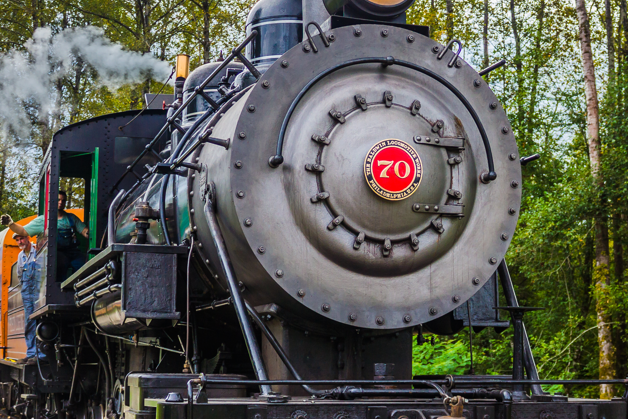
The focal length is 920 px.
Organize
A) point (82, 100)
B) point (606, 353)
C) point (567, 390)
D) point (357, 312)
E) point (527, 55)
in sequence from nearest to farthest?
point (357, 312), point (567, 390), point (606, 353), point (527, 55), point (82, 100)

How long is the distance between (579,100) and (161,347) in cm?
1769

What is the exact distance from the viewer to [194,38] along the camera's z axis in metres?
26.1

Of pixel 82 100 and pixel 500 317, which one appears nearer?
pixel 500 317

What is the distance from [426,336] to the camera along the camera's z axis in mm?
8491

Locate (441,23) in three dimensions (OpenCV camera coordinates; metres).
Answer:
(2.50, -3.64, 17.96)

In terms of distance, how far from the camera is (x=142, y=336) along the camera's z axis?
5.95 metres

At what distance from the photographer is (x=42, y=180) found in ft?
28.9

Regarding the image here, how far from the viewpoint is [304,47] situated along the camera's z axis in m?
4.53

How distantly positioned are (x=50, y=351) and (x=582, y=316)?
1020 centimetres

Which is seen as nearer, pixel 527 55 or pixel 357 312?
pixel 357 312

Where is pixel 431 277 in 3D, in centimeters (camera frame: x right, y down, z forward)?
(59, 34, 459)

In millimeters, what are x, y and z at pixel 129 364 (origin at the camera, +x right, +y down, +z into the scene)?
(-1289, 1096, 6665)

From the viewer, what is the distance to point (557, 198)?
15.1 metres

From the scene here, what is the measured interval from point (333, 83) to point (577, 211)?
10.9m

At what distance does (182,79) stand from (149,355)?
2.32 meters

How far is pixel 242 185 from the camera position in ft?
14.2

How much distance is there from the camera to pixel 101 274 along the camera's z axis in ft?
19.0

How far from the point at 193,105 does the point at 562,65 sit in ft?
61.5

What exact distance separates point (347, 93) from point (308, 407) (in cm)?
157

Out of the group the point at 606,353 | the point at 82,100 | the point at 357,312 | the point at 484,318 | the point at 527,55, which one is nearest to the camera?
the point at 357,312

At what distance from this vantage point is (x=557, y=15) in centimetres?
2334

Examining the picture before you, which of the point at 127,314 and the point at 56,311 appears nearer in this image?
the point at 127,314
